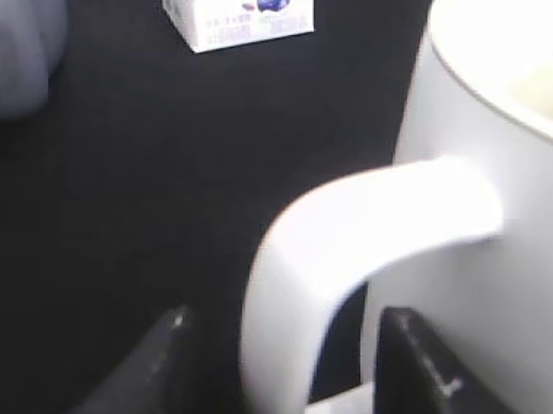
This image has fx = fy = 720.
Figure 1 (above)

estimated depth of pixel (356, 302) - 175mm
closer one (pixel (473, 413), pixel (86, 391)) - pixel (473, 413)
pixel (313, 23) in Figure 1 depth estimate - 297mm
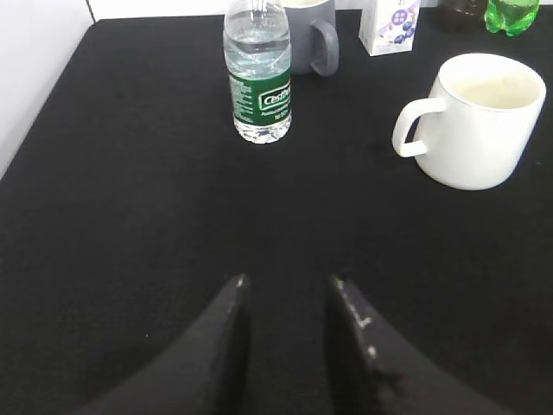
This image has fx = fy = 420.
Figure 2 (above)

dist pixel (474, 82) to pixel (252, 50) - 192mm
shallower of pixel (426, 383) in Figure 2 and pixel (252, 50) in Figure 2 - pixel (426, 383) in Figure 2
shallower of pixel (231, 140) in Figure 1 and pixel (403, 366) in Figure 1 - pixel (403, 366) in Figure 1
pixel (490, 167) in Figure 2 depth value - 352mm
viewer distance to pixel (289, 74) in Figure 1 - 268mm
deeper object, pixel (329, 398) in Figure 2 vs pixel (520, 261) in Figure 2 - pixel (520, 261) in Figure 2
